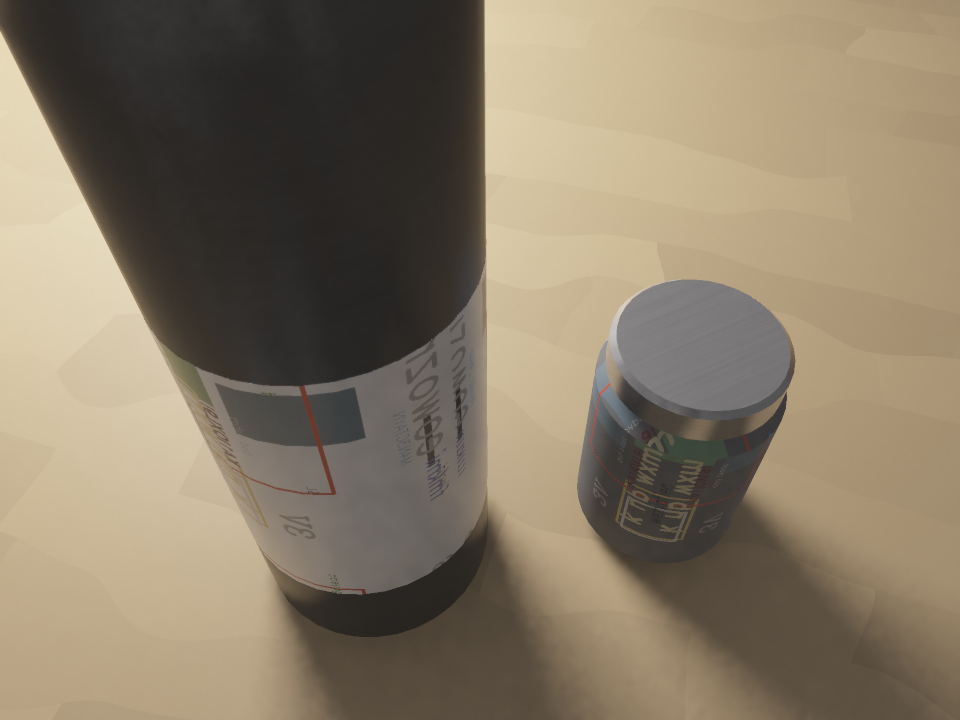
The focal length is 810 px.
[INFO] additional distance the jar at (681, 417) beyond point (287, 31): 12 centimeters.
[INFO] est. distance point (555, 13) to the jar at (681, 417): 43 centimeters.
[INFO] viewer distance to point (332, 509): 22 centimeters.
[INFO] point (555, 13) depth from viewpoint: 58 centimeters.
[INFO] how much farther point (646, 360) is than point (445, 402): 4 centimeters.
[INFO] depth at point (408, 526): 24 centimeters.
